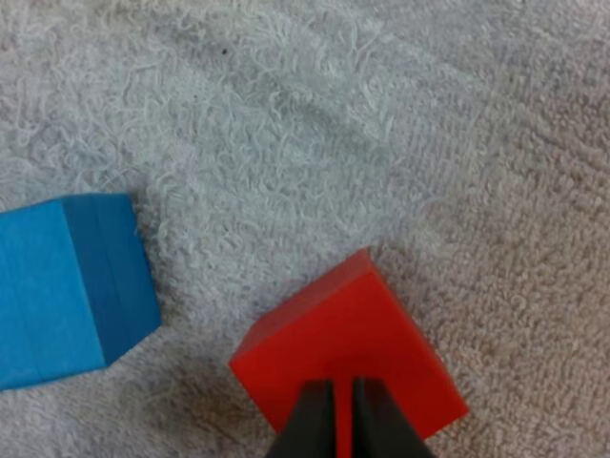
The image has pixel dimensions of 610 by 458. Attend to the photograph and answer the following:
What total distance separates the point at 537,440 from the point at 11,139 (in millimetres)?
169

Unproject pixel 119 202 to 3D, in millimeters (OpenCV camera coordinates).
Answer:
(-51, -9, 155)

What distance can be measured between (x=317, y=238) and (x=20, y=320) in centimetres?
7.6

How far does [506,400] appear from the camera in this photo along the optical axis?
0.165 m

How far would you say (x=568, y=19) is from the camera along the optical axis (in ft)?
0.507

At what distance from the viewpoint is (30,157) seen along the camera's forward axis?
0.162m

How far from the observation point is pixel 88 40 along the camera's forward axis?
15.8cm

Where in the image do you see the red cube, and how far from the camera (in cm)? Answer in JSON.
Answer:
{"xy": [348, 348], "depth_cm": 11.9}

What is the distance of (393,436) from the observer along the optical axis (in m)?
0.086

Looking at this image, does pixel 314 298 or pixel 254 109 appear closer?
pixel 314 298

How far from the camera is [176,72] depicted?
15.8 cm

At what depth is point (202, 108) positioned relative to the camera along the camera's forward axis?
15.9cm

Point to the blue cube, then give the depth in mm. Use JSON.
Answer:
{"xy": [67, 287], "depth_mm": 130}

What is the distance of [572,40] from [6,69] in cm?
15.2

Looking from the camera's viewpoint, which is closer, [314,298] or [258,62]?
[314,298]

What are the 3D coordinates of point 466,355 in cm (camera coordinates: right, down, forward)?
(4.3, 3.3, 16.4)

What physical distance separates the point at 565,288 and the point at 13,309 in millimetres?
140

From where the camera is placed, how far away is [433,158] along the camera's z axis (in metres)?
0.159
